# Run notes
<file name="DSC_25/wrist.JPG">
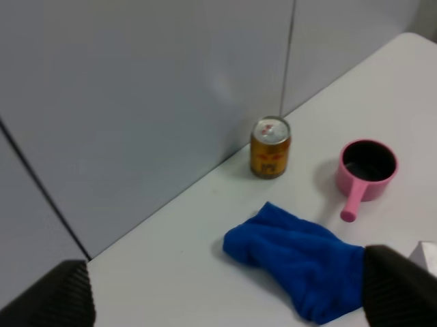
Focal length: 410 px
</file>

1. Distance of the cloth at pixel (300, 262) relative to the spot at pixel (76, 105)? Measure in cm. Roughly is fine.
33
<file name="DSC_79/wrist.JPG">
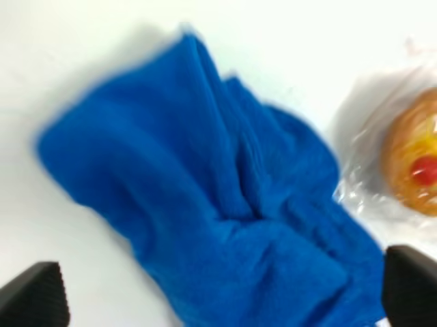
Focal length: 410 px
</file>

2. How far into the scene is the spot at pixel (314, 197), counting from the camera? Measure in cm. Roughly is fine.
23
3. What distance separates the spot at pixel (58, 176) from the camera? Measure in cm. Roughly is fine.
21
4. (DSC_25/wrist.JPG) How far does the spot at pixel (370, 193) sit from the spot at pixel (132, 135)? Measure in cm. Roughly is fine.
36
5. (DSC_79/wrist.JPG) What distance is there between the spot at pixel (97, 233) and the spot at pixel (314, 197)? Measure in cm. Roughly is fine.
12
